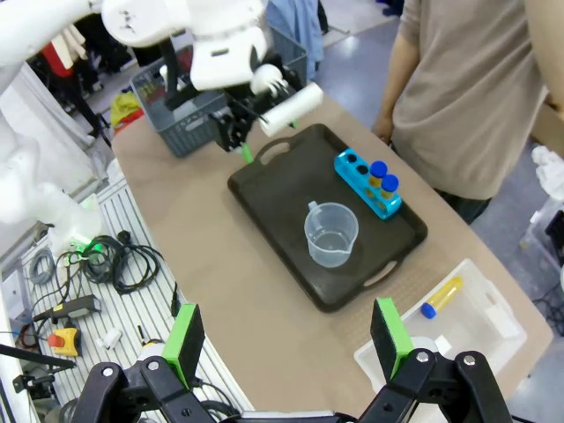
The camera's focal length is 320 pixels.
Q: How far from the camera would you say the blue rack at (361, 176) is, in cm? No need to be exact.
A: I'd estimate 66 centimeters.
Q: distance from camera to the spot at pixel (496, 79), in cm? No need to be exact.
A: That's 46 centimeters.
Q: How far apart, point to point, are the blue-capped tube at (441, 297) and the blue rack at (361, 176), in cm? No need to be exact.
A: About 30 centimeters, straight-line.
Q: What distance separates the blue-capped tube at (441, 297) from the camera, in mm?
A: Close to 547 millimeters.
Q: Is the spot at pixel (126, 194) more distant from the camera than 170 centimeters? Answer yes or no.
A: No
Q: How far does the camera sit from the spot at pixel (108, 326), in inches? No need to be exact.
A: About 31 inches from the camera.
